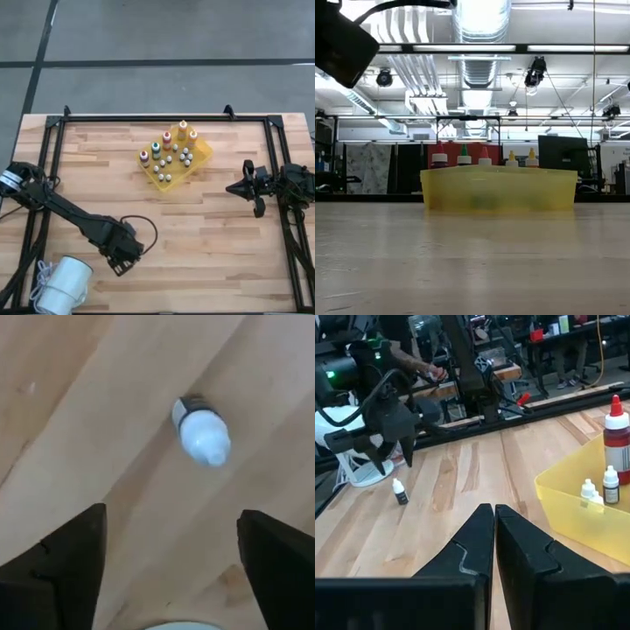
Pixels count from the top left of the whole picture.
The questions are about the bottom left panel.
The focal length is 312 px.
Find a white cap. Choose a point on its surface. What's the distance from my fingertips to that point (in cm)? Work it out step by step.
Where the fingertips would meet: pixel (176, 519), depth ≈ 11.0 cm
White cap: pixel (202, 437), depth ≈ 10.9 cm
Forward = object depth − fingertip depth = 10.9 − 11.0 = -0.1 cm
Right of the fingertips ≈ 0.9 cm
Down from the fingertips ≈ -2.9 cm
Straight-line distance = √(forward² + right² + down²) = √((-0.1)² + 0.9² + (-2.9)²) = 3.0 cm
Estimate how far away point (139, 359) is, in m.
0.134
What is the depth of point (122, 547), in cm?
18.0
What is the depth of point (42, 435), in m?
0.146
